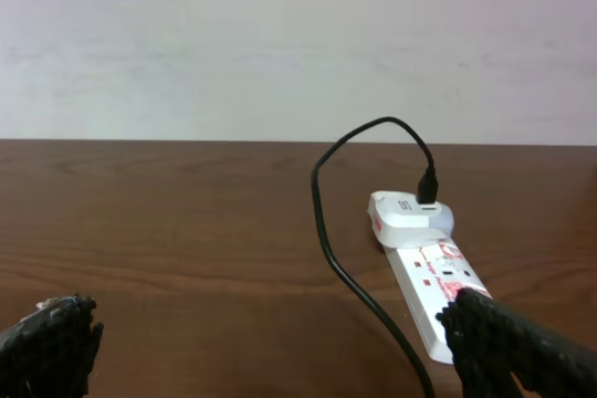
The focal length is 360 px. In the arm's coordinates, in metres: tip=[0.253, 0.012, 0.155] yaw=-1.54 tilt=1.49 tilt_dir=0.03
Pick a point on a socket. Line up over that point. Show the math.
Socket: pixel (439, 281)
Going straight down, the gripper lands: below the picture
Offset right in the picture: about 0.150 m
Offset up in the picture: about 0.165 m
Picture right, in the arm's axes = (cos(yaw), sin(yaw)) = (cos(-1.54), sin(-1.54)) = (0.031, -1.000)
Picture up, in the arm's axes = (-sin(yaw), cos(yaw)) = (1.000, 0.031)
Move = offset right * picture right + offset up * picture up = 0.150 * (0.031, -1.000) + 0.165 * (1.000, 0.031) = (0.170, -0.145) m
New position = tip + move = (0.253, 0.012) + (0.170, -0.145) = (0.423, -0.133) m
Distance to move = sqrt(0.170^2 + (-0.145)^2) = 0.223 m
Already lined up (within 0.02 m)? 0.223 >= 0.02, so no
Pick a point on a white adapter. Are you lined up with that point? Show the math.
White adapter: pixel (409, 216)
Going straight down, the gripper lands: below the picture
Offset right in the picture: about 0.135 m
Offset up in the picture: about 0.215 m
Picture right, in the arm's axes = (cos(yaw), sin(yaw)) = (cos(-1.54), sin(-1.54)) = (0.031, -1.000)
Picture up, in the arm's axes = (-sin(yaw), cos(yaw)) = (1.000, 0.031)
Move = offset right * picture right + offset up * picture up = 0.135 * (0.031, -1.000) + 0.215 * (1.000, 0.031) = (0.219, -0.128) m
New position = tip + move = (0.253, 0.012) + (0.219, -0.128) = (0.472, -0.116) m
Distance to move = sqrt(0.219^2 + (-0.128)^2) = 0.254 m
Lined up (within 0.02 m)? 0.254 >= 0.02, so no
